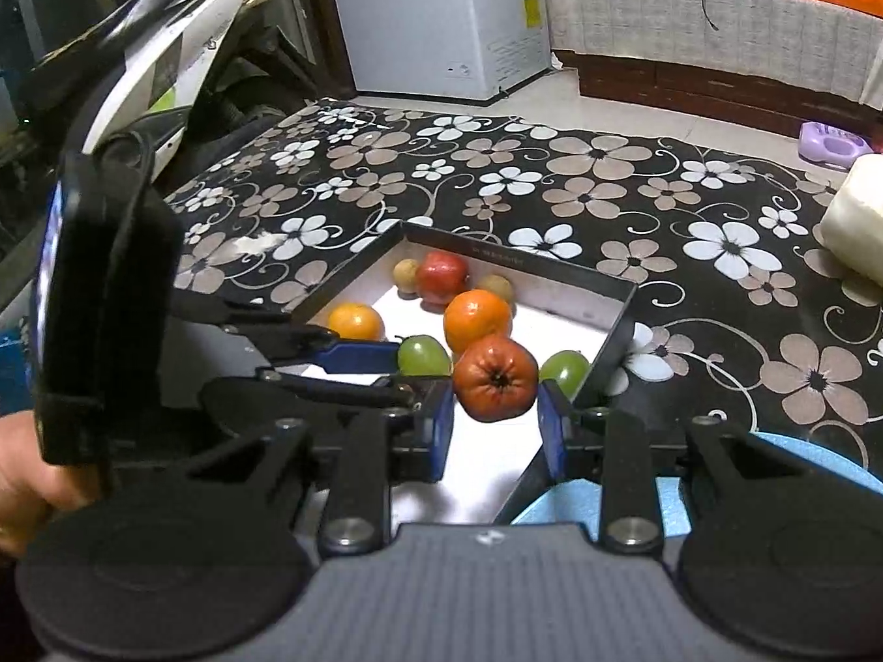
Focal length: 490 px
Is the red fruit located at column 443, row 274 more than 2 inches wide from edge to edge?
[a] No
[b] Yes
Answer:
[a] No
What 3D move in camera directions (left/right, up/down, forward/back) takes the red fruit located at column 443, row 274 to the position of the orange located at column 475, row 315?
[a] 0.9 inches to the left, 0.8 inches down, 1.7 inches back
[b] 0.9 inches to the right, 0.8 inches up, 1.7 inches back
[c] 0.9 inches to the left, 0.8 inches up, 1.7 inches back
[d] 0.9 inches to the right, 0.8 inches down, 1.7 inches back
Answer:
[d] 0.9 inches to the right, 0.8 inches down, 1.7 inches back
